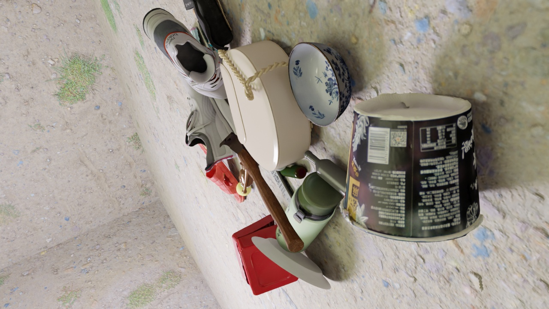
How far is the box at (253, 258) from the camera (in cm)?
96.0
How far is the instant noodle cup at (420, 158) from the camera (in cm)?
38.4
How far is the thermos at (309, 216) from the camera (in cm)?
70.9
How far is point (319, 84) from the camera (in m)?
0.50
